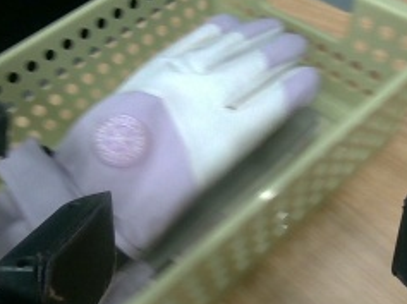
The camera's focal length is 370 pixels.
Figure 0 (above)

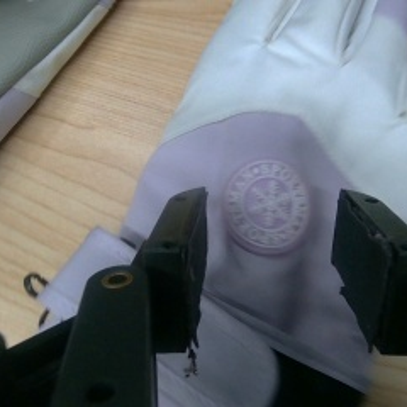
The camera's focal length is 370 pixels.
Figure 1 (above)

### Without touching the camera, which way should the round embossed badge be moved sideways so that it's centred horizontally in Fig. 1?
left

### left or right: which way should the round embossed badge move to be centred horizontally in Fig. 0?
right

